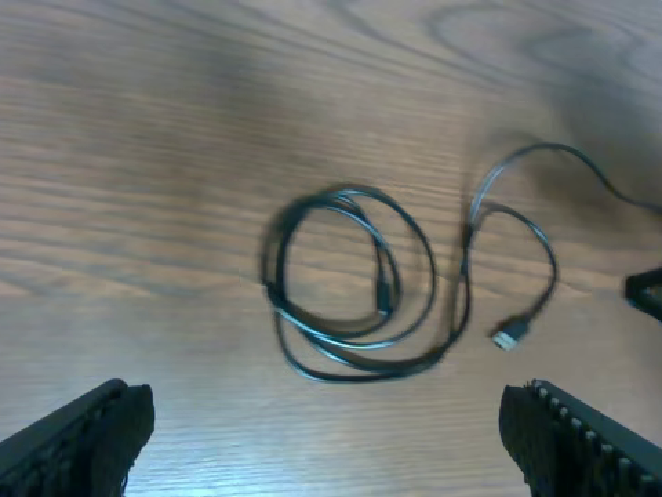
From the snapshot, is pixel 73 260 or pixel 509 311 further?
pixel 509 311

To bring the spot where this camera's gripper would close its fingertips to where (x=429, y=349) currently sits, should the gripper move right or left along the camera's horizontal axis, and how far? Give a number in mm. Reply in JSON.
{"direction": "right", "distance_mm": 77}

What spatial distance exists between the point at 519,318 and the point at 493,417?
85 millimetres

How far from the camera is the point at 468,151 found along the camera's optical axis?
394 mm

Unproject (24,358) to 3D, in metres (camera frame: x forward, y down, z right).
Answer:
(0.263, 0.065, -0.182)

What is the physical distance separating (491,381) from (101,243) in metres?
0.31

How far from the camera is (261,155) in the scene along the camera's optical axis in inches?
13.09

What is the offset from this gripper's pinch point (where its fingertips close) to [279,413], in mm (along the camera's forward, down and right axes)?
(208, 78, -34)

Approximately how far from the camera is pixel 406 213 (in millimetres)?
362

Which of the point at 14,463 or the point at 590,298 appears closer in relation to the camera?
the point at 14,463

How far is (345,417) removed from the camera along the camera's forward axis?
317mm

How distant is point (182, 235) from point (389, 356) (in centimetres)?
17.3

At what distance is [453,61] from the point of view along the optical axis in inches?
16.03

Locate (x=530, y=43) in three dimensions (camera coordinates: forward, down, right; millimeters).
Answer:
(443, -204, 198)

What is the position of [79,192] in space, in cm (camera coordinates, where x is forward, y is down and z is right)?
(28.9, -3.6, -16.3)

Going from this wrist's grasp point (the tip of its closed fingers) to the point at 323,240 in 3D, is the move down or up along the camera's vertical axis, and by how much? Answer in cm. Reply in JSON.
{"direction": "up", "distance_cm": 3.9}

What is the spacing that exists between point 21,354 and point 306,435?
0.605 feet

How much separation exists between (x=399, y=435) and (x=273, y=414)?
0.313 feet

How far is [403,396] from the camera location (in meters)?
0.33

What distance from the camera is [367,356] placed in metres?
0.33

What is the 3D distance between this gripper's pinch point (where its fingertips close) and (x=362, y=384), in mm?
240

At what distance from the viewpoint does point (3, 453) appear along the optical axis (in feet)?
0.20

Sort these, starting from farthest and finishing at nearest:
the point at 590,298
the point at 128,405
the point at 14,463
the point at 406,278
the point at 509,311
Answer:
the point at 590,298 → the point at 509,311 → the point at 406,278 → the point at 128,405 → the point at 14,463

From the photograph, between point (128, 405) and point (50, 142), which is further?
point (50, 142)

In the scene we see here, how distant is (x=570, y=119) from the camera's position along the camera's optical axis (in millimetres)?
441

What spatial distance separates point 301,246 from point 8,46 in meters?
0.23

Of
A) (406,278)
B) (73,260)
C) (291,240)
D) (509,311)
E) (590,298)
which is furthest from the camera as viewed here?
(590,298)
